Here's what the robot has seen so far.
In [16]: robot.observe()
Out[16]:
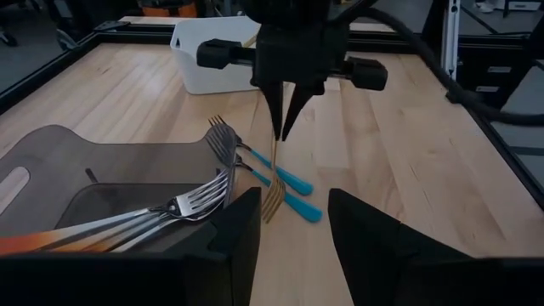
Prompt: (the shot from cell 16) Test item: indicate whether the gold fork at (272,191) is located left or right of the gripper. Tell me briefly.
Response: The answer is left.

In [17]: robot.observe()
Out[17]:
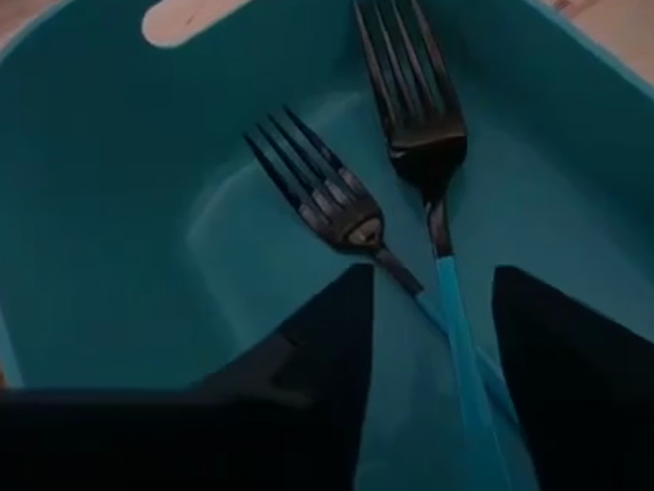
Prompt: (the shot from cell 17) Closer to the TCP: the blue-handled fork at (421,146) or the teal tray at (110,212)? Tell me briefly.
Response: Closest is the blue-handled fork.

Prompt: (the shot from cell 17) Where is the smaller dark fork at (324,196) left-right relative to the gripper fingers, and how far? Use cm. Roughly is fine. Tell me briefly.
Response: Maybe 3cm left.

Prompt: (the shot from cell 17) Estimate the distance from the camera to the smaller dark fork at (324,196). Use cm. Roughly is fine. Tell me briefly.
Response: I'd estimate 17cm.

